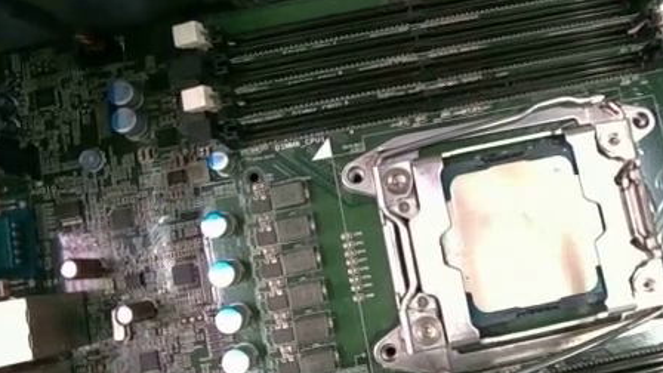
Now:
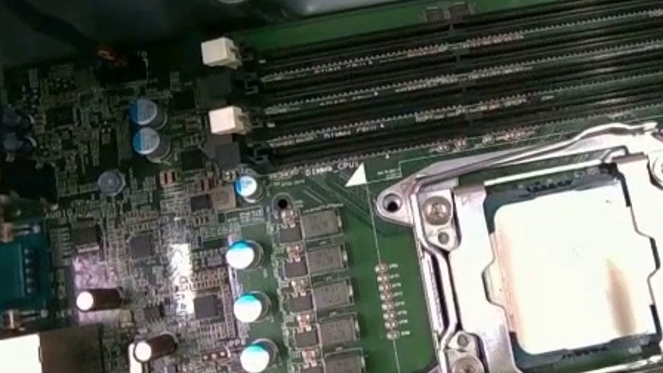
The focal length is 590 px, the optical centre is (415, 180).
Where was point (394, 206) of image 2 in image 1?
[358, 178]
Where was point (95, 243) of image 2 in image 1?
[78, 217]
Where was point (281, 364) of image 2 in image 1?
[255, 326]
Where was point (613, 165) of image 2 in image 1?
[562, 136]
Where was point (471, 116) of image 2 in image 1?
[430, 92]
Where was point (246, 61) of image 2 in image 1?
[215, 43]
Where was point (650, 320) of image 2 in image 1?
[597, 280]
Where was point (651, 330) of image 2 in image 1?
[598, 289]
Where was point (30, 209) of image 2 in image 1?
[16, 186]
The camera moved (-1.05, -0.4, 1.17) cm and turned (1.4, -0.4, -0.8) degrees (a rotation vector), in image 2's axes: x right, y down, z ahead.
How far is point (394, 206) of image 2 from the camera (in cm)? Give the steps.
Same point in image 1: (358, 178)
Lens distortion: small
With the camera's turn undone = (358, 178) rotated by (-1.4, 0.4, 0.8) degrees = (362, 192)
Disparity in x = 362 - 394 = -32 px
Pixels from centre = 362 - 415 = -53 px
Depth = (focal length * move right - pixels from centre * move ahead) / disparity = (590 * (-1.05) - (-53) * 1.17) / (-32) = (-619.5 - (-62.01)) / (-32) = -557.49 / (-32) = 17.4 cm
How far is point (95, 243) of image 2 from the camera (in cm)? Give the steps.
Same point in image 1: (78, 217)
Lens distortion: small
With the camera's turn undone = (78, 217) rotated by (-1.4, 0.4, 0.8) degrees = (82, 227)
Disparity in y = 227 - 243 = -16 px
Pixels from centre = 227 - 180 = 47 px
Depth = (focal length * move down - pixels from centre * move ahead) / disparity = (590 * (-0.4) - 47 * 1.17) / (-16) = (-236 - 54.99) / (-16) = -290.99 / (-16) = 18.2 cm
